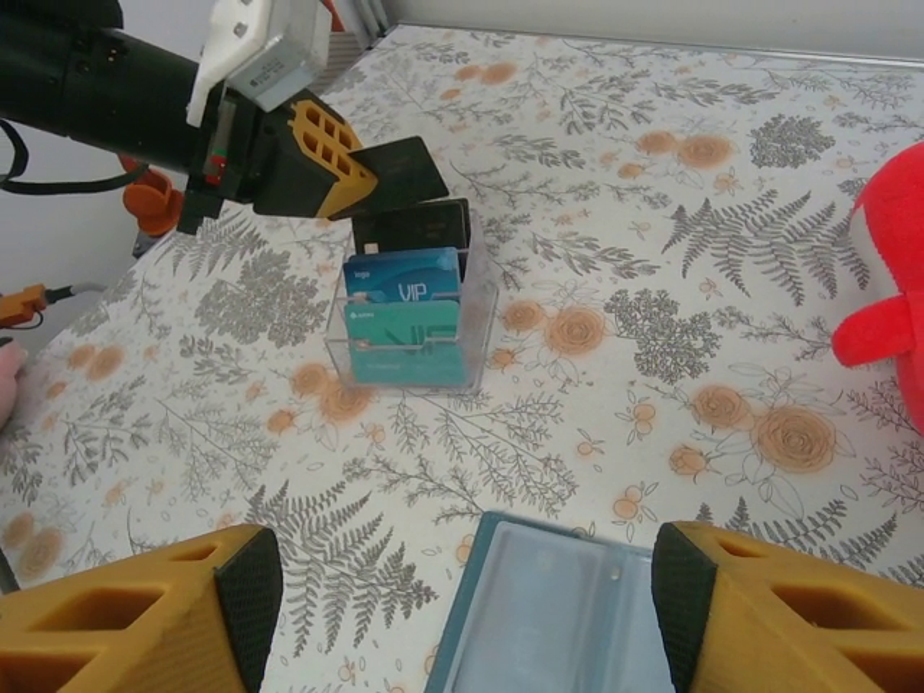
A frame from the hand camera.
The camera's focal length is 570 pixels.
Report the depth value at the blue VIP card at pixel <409, 275>. Report lengths in centimetres. Leave out the unit. 40.2
Tell me whether the jaws would still fall short of the flowery cloth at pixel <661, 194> once pushed 50 centimeters along their axis. (Y/N) N
Approach-axis distance from fingertips to the card holder at pixel <428, 345>, please. Report lengths in centimetres. Leave out the unit. 27.6
